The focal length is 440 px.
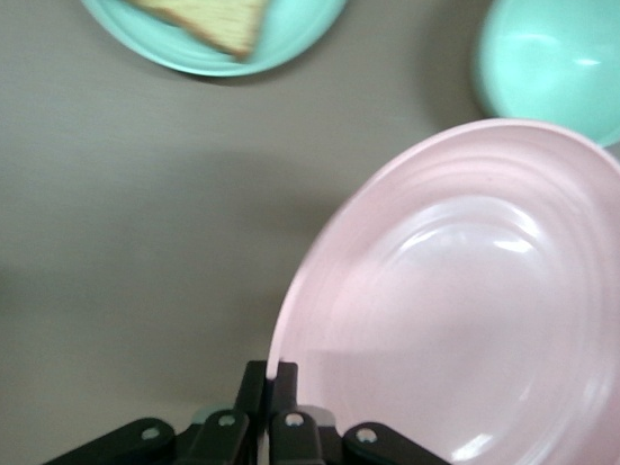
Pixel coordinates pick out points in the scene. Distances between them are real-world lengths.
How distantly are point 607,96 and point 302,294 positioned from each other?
1.072 ft

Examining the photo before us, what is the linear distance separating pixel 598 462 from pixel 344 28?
0.31 metres

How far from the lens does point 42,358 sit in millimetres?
341

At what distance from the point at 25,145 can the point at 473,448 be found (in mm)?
349

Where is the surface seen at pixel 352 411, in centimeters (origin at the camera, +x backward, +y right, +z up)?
(-17.5, 1.7, -7.2)

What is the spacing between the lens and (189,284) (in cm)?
34.7

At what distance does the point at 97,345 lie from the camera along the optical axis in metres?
0.34

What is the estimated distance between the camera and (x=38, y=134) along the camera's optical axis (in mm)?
318

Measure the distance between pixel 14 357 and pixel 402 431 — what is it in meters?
0.32

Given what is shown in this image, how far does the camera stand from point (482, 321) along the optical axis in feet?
0.59

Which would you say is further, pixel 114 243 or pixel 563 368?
pixel 114 243

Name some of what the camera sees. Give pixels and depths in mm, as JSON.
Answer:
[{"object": "pale pink plate", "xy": [475, 323], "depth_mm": 180}]

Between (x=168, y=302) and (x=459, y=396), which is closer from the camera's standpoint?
(x=459, y=396)

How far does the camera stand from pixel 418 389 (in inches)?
7.01

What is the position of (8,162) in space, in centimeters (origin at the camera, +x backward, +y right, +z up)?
(-31.8, -22.5, 5.2)

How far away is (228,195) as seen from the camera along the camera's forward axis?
0.34m

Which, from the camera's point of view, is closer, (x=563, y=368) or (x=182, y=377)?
(x=563, y=368)

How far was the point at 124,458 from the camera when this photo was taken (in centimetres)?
9.9
